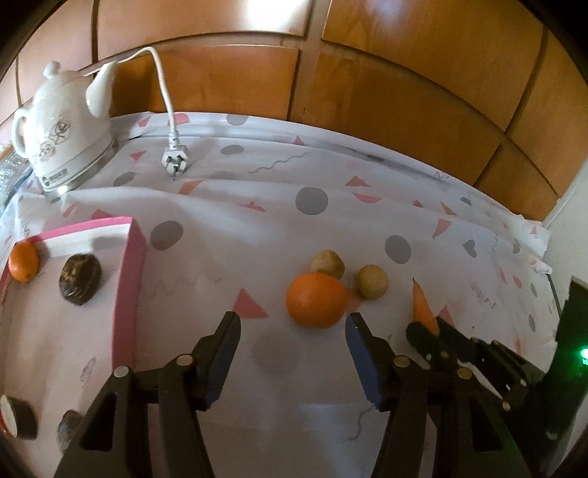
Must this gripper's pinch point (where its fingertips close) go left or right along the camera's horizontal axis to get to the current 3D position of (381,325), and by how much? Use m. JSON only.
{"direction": "right", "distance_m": 0.071}

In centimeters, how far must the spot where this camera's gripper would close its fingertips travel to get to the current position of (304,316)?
0.8

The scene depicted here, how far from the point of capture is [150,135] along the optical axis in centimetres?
26.1

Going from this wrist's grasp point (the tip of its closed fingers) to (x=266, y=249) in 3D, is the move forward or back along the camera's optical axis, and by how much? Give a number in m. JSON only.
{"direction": "forward", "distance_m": 0.048}

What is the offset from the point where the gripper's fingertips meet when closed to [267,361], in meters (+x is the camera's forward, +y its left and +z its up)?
(-0.001, 0.015, -0.032)

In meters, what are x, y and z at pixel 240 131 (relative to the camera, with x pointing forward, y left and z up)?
(0.275, 0.071, 0.172)

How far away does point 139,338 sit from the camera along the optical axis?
117 millimetres

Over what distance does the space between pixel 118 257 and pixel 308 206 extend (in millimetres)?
177

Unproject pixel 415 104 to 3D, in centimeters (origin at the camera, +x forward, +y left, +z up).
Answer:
(24.7, -18.8, 23.0)

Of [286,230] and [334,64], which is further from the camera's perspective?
[334,64]

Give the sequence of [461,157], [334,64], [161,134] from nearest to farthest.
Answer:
1. [334,64]
2. [161,134]
3. [461,157]

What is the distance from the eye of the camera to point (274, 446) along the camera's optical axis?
0.097 m

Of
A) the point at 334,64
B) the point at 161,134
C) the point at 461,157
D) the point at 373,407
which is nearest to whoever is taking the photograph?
the point at 373,407

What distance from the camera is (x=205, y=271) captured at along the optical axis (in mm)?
156

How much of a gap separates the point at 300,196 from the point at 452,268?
7.55 inches

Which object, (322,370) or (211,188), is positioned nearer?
(322,370)

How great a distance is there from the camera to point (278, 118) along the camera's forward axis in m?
0.295

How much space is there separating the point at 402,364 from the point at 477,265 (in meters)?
0.261

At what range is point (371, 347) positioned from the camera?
83 millimetres

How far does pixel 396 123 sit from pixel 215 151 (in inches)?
10.71

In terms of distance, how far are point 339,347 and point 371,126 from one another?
313 mm

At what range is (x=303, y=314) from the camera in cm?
13.2

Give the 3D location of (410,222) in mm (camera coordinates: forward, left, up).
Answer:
(222, -130, 36)

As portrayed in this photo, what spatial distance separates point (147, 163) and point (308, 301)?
26.0 cm

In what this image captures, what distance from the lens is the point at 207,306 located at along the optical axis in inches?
5.59

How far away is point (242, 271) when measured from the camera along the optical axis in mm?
164

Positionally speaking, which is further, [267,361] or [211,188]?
[211,188]
